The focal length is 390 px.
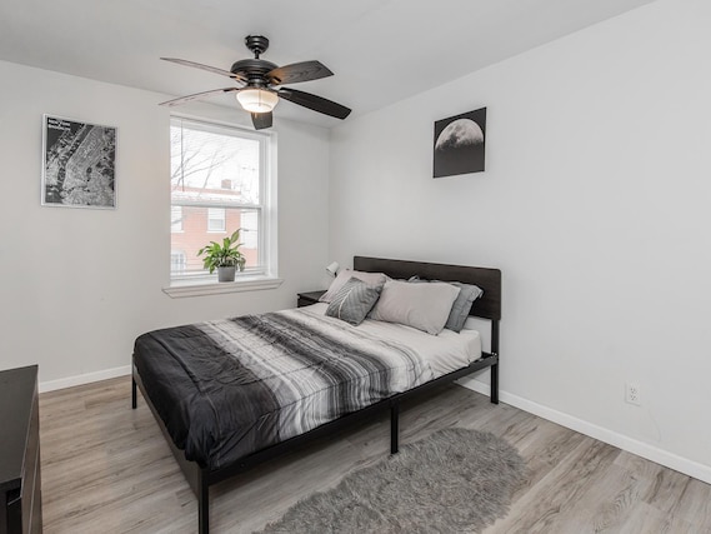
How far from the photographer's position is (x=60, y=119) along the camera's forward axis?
9.57 feet

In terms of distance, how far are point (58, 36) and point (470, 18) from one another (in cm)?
257

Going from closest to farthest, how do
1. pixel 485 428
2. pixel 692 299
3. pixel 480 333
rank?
1. pixel 692 299
2. pixel 485 428
3. pixel 480 333

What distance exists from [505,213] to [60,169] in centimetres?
345

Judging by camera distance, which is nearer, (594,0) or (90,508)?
(90,508)

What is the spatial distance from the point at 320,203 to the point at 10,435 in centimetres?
382

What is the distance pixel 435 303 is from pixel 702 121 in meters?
1.75

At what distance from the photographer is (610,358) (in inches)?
95.8

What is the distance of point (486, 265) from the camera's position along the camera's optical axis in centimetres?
305

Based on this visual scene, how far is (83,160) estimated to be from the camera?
303 centimetres

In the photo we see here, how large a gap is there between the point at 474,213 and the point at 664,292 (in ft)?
4.31

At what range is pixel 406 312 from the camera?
290 cm

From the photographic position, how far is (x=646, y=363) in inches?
90.0

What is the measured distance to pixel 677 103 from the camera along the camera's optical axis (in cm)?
213

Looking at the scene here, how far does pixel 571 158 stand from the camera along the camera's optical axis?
2.55 m

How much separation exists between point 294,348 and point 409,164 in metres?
2.10

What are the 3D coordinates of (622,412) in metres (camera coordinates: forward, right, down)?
(2.39, 1.60, 0.87)

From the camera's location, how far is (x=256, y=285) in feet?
13.5

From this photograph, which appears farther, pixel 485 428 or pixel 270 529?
pixel 485 428

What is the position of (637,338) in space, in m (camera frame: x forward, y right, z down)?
(2.31, 1.64, 0.41)

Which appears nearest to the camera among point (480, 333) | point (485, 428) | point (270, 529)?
point (270, 529)

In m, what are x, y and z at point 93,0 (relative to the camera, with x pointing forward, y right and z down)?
(2.03, -1.42, -1.44)

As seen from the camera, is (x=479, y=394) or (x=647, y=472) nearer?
(x=647, y=472)
